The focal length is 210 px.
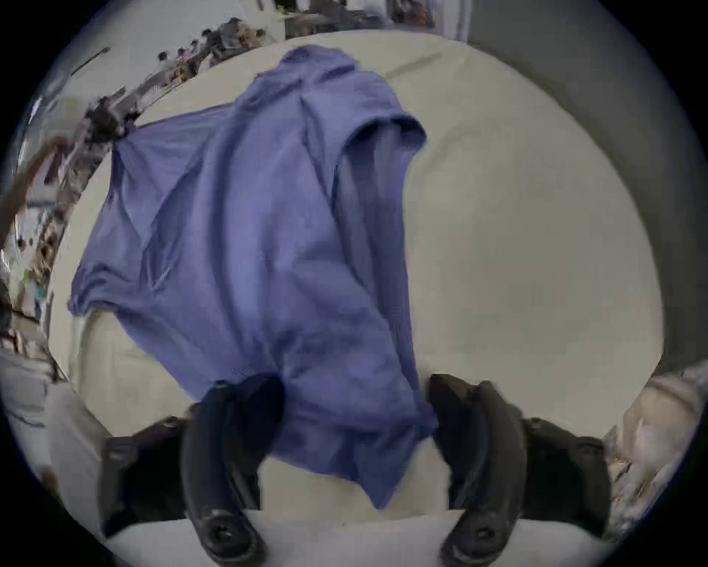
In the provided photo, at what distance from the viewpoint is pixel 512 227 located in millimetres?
141

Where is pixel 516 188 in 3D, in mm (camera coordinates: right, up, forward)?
(155, 91, 147)

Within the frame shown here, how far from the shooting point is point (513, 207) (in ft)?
0.474

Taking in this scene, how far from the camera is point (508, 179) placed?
0.150 meters

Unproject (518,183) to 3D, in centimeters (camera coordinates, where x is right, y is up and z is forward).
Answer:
(16.1, 9.8, 14.8)

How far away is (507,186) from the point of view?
0.148m

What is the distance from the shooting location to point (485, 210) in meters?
0.146

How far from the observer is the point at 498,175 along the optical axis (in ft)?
0.497

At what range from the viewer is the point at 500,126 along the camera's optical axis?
165mm

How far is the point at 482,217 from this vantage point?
0.146 metres

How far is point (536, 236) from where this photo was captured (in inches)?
5.38
